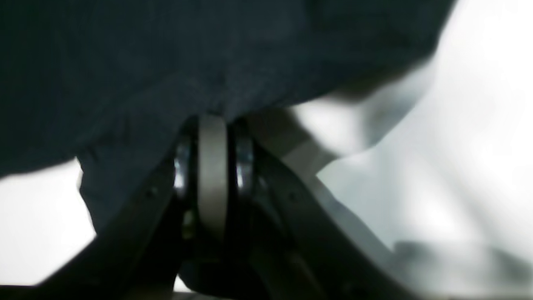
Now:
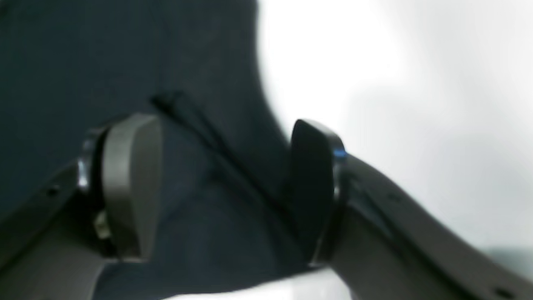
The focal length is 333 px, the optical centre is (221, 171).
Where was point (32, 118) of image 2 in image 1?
out of view
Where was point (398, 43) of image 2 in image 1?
out of view
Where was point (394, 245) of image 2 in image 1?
on the gripper
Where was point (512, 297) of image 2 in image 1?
on the gripper
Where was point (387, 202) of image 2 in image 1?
on the gripper
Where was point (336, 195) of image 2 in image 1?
on the gripper
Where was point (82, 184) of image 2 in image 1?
on the gripper
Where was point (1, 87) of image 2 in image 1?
out of view
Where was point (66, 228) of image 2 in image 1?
on the gripper
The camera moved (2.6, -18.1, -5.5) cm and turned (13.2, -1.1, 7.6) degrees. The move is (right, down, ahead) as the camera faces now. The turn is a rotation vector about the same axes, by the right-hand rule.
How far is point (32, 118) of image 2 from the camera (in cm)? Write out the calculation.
In image 1: out of view, so can't triangulate
Estimated depth ≈ 33.7 cm
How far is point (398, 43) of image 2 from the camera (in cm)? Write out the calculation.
In image 1: out of view, so can't triangulate
Estimated depth ≈ 18.5 cm
